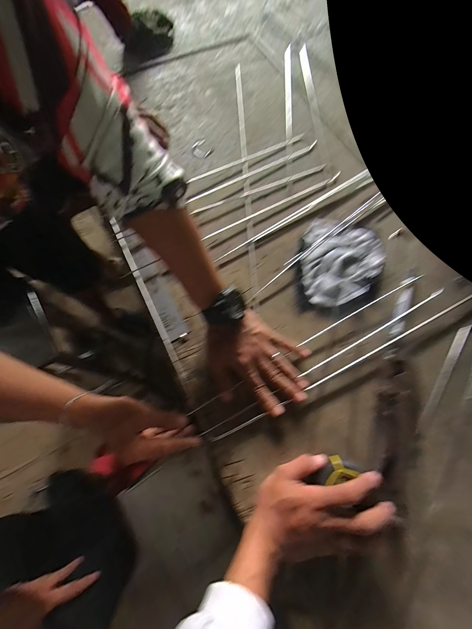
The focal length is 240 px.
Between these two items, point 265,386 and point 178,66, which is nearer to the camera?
point 265,386

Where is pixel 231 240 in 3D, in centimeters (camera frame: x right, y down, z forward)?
(-1.0, -14.7, 46.8)

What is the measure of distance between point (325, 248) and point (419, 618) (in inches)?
20.93

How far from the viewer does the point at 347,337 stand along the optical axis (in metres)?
0.40

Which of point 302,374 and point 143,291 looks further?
point 143,291

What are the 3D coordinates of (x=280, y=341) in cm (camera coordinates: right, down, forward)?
(7.1, 4.3, 37.8)

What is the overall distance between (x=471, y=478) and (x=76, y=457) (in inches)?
50.57

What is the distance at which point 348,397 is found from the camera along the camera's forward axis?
14.67 inches

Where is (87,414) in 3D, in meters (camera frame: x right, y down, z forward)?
(-0.201, 0.135, 0.320)

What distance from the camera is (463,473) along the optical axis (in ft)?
1.11

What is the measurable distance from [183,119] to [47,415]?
67.7cm

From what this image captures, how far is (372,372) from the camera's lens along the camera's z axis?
1.240ft

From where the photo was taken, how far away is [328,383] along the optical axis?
1.248ft

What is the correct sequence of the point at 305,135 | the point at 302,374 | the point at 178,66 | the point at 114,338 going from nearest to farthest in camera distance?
the point at 302,374
the point at 305,135
the point at 178,66
the point at 114,338

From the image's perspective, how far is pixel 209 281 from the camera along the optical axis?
1.157 ft

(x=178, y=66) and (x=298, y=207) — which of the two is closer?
(x=298, y=207)

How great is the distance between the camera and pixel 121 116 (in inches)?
8.60

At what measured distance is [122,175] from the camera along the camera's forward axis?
0.24m

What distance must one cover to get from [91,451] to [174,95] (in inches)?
51.61

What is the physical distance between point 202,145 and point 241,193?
0.17 metres

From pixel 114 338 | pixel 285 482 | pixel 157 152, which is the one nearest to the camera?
pixel 157 152

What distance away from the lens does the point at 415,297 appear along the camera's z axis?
41.3 centimetres

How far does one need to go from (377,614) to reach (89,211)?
170.0cm
